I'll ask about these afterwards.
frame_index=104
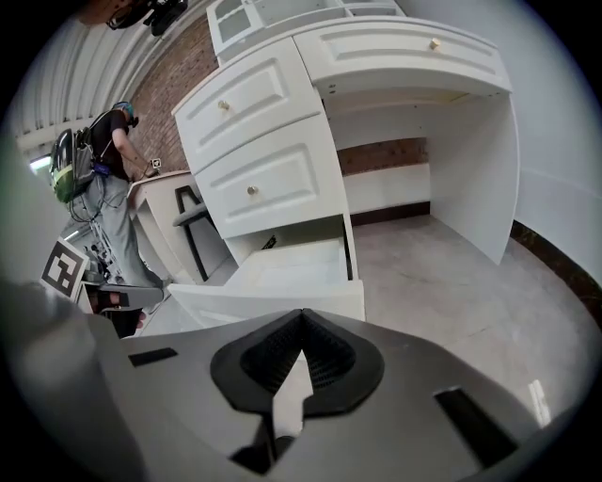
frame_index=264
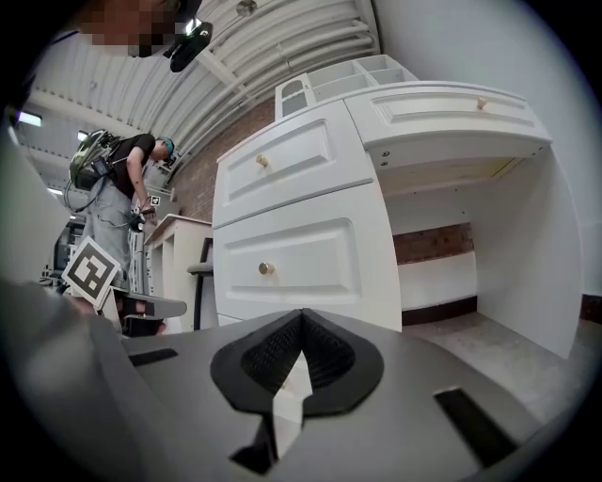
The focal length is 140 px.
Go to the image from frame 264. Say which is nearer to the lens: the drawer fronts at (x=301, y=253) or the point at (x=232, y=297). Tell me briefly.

Looks like the drawer fronts at (x=301, y=253).

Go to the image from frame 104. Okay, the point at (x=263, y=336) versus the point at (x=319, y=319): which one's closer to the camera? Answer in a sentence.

I'd say the point at (x=263, y=336).

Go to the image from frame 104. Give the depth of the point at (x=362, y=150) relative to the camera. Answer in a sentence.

It's roughly 73.6 centimetres from the lens.

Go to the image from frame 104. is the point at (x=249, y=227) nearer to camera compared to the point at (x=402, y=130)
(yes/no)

yes

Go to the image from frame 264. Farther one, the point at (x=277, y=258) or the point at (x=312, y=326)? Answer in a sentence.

I'd go with the point at (x=277, y=258).

